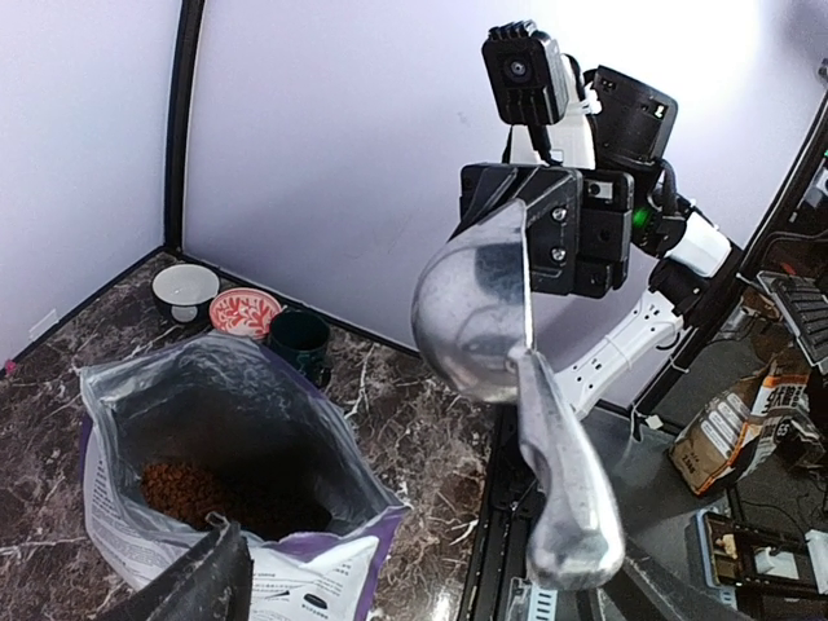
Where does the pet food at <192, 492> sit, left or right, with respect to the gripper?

Left!

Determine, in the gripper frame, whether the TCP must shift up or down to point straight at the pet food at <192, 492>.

You'd move down.

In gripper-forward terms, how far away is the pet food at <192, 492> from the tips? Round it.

The pet food at <192, 492> is 19cm ahead.

